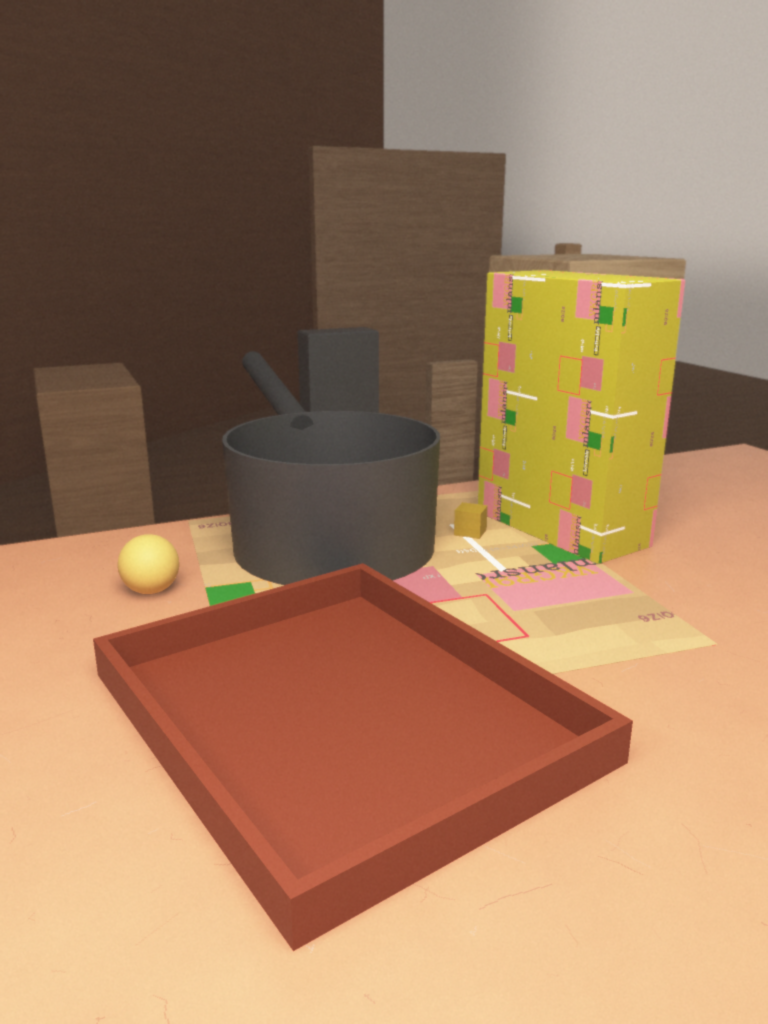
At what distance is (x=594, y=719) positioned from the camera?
1.322 ft

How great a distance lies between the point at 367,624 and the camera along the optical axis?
1.739 ft

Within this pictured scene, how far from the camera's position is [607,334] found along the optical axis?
580mm

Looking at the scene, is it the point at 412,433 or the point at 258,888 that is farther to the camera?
the point at 412,433

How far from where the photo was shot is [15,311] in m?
3.31

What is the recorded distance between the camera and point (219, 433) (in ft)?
13.84

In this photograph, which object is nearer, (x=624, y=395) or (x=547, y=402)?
(x=624, y=395)

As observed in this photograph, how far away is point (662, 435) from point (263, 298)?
4.22m

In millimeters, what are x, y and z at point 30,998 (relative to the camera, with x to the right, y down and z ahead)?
(-122, 169, 279)

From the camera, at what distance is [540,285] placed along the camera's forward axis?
62.4cm

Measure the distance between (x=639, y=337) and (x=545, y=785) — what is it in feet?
1.15

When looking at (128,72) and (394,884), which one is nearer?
(394,884)

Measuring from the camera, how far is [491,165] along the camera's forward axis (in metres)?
3.35

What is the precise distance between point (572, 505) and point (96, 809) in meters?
0.42

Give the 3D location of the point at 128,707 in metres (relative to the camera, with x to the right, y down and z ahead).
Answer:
(-0.136, 0.104, 0.429)

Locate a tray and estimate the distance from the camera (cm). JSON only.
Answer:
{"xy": [351, 737], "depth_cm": 41.4}

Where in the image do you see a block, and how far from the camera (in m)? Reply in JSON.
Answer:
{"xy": [470, 520], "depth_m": 0.679}

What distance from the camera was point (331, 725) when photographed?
16.68 inches

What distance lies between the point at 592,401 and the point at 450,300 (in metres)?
2.98
